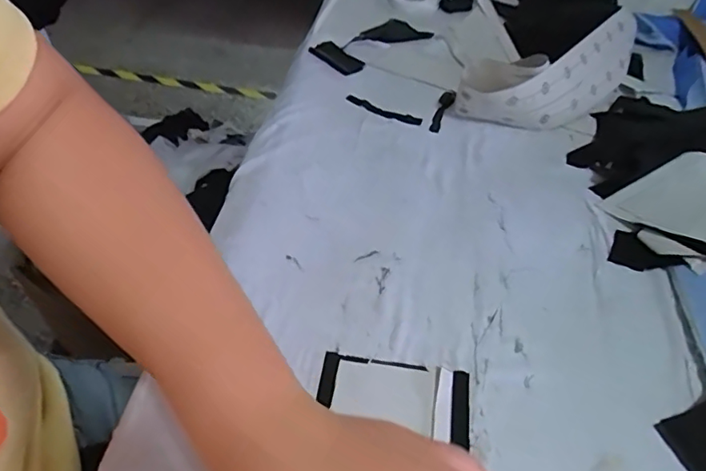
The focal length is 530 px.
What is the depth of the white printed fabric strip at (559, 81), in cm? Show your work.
Opposite edges: (453, 112), (632, 48)
Real span ≈ 18.0 cm
Span in the image = √((632 - 453)² + (112 - 48)²) = 190 px
Distance = focal length × real span / span in the image = 530 × 18.0 / 190 = 50.2 cm
